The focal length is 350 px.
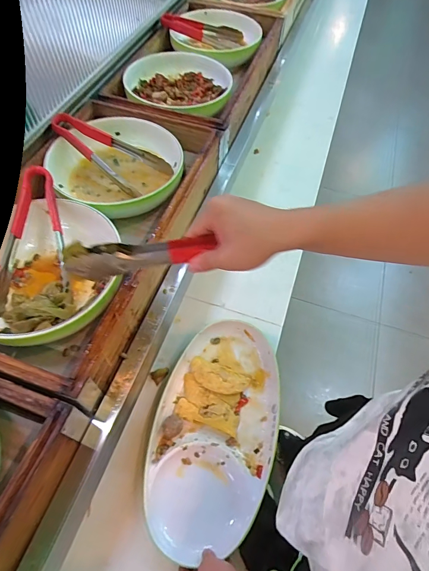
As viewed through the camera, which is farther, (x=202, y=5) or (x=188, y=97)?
(x=202, y=5)

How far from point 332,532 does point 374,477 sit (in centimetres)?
6.3

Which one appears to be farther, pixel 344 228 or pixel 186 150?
pixel 186 150

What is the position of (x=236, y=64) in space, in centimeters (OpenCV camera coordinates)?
(5.7, -56.8, 88.9)

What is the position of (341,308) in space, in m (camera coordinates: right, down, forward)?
(0.567, 0.104, 1.539)

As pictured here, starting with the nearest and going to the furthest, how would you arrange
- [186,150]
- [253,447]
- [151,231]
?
[253,447], [151,231], [186,150]

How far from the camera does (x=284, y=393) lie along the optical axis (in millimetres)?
1301

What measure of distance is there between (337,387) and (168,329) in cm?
99.2

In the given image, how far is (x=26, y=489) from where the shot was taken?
367 millimetres

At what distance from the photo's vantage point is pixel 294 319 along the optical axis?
1534mm

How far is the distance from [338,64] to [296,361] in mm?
1184

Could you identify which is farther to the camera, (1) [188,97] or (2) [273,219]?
(1) [188,97]

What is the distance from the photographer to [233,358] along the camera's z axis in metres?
0.641

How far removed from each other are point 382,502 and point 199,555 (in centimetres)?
31.7

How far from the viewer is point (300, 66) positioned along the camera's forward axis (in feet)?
3.876

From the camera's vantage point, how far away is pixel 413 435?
287mm

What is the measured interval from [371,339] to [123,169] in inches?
49.94

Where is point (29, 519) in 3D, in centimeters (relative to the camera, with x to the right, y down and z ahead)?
(-20.4, 25.9, 38.3)

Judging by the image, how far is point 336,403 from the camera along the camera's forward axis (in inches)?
30.96

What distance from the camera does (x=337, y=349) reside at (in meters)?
1.491

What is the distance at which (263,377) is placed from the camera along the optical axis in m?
0.621

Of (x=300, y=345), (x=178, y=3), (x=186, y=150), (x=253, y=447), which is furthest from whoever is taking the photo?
(x=300, y=345)

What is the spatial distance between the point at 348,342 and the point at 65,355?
50.81 inches
